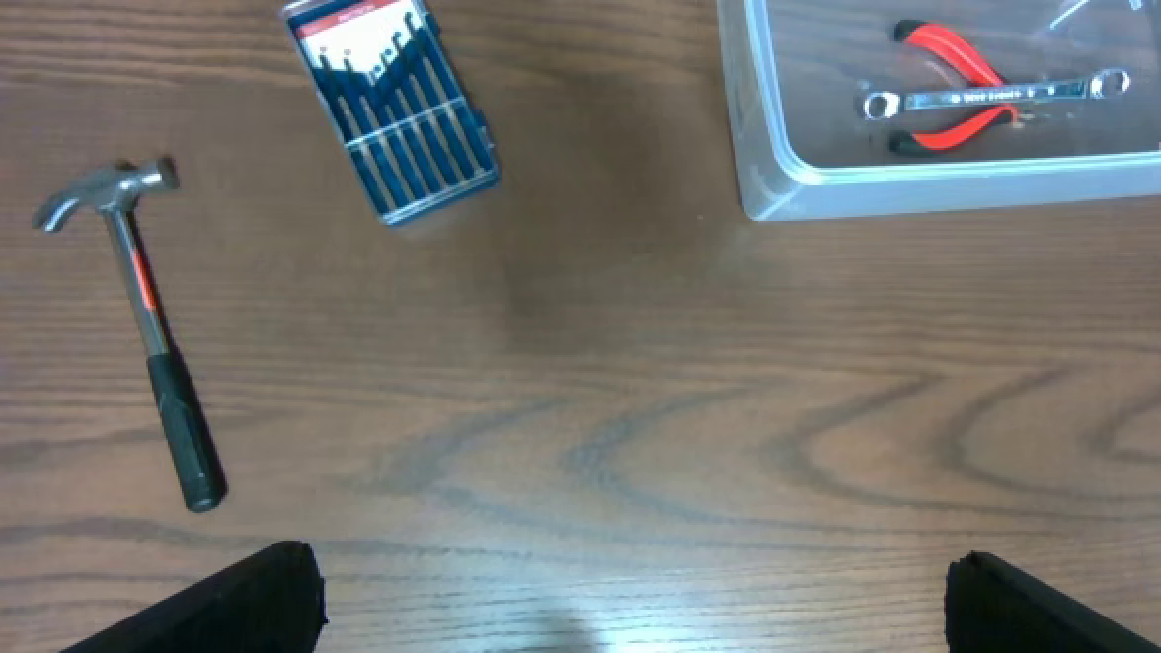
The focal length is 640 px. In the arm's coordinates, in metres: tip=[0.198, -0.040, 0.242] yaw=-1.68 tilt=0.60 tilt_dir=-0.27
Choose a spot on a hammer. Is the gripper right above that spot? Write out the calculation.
Hammer: at (107, 188)
Going straight down, the gripper lands at: (581, 479)
Gap right in the picture ≈ -0.248 m
Gap up in the picture ≈ 0.148 m
Picture right, in the arm's axes = (cos(yaw), sin(yaw)) = (cos(-1.68), sin(-1.68)) = (-0.109, -0.994)
Picture up, in the arm's axes = (-sin(yaw), cos(yaw)) = (0.994, -0.109)
Move = gap right * picture right + gap up * picture up = -0.248 * (-0.109, -0.994) + 0.148 * (0.994, -0.109) = (0.174, 0.230) m
New position = tip + move = (0.198, -0.040) + (0.174, 0.230) = (0.372, 0.190) m
Distance to move = sqrt(0.174^2 + 0.230^2) = 0.288 m
Lined up (within 0.02 m)? 0.288 >= 0.02, so no
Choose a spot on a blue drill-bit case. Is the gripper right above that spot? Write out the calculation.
Blue drill-bit case: at (409, 127)
Going straight down, the gripper lands at: (581, 479)
Gap right in the picture ≈ -0.096 m
Gap up in the picture ≈ 0.188 m
Picture right, in the arm's axes = (cos(yaw), sin(yaw)) = (cos(-1.68), sin(-1.68)) = (-0.109, -0.994)
Picture up, in the arm's axes = (-sin(yaw), cos(yaw)) = (0.994, -0.109)
Move = gap right * picture right + gap up * picture up = -0.096 * (-0.109, -0.994) + 0.188 * (0.994, -0.109) = (0.197, 0.075) m
New position = tip + move = (0.198, -0.040) + (0.197, 0.075) = (0.395, 0.035) m
Distance to move = sqrt(0.197^2 + 0.075^2) = 0.211 m
Lined up (within 0.02 m)? 0.211 >= 0.02, so no
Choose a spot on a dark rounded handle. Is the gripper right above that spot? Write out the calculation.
Dark rounded handle: at (204, 486)
Going straight down, the gripper lands at: (581, 479)
Gap right in the picture ≈ -0.188 m
Gap up in the picture ≈ -0.003 m
Picture right, in the arm's axes = (cos(yaw), sin(yaw)) = (cos(-1.68), sin(-1.68)) = (-0.109, -0.994)
Picture up, in the arm's axes = (-sin(yaw), cos(yaw)) = (0.994, -0.109)
Move = gap right * picture right + gap up * picture up = -0.188 * (-0.109, -0.994) + (-0.003) * (0.994, -0.109) = (0.018, 0.187) m
New position = tip + move = (0.198, -0.040) + (0.018, 0.187) = (0.216, 0.147) m
Distance to move = sqrt(0.018^2 + 0.187^2) = 0.188 m
Lined up (within 0.02 m)? 0.188 >= 0.02, so no
